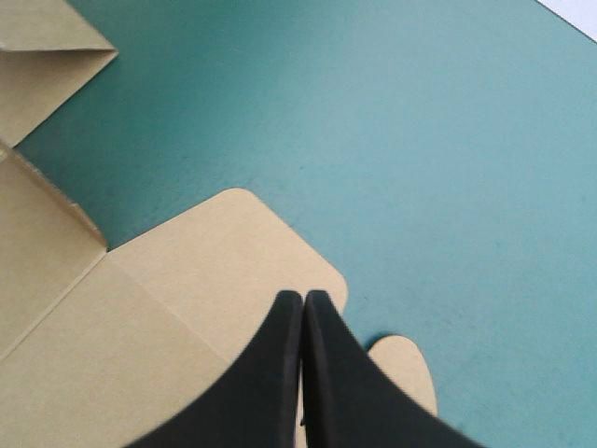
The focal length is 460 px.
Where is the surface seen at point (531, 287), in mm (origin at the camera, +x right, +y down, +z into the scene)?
(185, 68, 368)

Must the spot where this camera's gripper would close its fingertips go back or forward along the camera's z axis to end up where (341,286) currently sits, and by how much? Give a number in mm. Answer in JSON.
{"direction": "forward", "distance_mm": 224}

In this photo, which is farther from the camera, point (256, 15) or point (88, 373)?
point (256, 15)

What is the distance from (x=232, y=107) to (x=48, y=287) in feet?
0.595

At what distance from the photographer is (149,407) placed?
1.028ft

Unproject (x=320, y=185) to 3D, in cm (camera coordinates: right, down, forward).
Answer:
(1.8, -1.3, 35.7)

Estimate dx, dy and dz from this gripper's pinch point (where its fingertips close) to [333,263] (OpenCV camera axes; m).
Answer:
(0.026, 0.014, 0.226)

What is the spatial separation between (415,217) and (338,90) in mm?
119

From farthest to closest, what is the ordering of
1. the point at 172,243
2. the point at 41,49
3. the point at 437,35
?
the point at 437,35
the point at 172,243
the point at 41,49

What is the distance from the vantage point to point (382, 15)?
388 mm

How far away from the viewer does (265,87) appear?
36.2cm

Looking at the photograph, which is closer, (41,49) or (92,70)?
(41,49)

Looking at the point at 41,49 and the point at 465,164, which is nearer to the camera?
the point at 41,49

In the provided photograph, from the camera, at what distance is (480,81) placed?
392mm

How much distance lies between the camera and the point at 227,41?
362mm

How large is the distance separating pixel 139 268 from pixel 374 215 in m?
0.179

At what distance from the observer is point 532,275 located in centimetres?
37.0

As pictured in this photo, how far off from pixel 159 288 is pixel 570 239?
32.6cm

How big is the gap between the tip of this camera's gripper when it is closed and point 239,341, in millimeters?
221

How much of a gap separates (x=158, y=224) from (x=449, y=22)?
0.959 feet

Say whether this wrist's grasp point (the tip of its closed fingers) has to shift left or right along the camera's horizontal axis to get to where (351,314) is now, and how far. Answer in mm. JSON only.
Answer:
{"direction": "right", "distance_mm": 39}

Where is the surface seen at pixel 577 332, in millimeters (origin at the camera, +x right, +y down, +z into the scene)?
(222, 103, 368)

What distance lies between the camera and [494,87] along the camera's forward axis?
0.393 meters

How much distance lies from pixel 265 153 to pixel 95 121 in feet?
0.410

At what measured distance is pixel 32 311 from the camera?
1.023ft

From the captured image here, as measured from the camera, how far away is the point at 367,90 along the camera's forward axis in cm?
37.5

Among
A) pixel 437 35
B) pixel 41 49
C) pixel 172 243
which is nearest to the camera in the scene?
pixel 41 49
